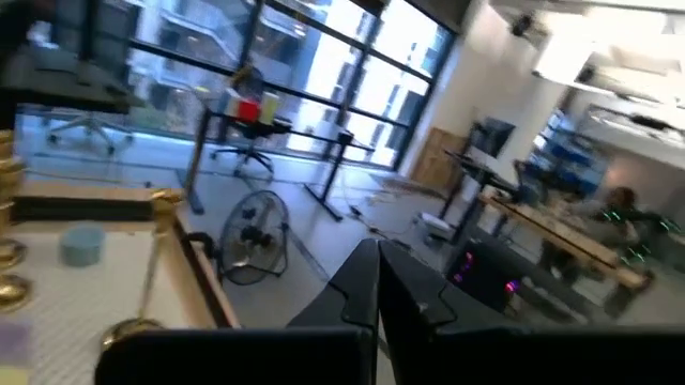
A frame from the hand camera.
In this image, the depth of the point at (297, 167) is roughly 4.48m.
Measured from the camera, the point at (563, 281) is 2.61m away.
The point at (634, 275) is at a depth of 2.23m.
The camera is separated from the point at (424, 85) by 5.58m.
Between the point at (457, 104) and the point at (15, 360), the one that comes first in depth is the point at (15, 360).
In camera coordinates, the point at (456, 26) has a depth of 5.22m.
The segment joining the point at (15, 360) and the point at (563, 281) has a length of 3.03m.
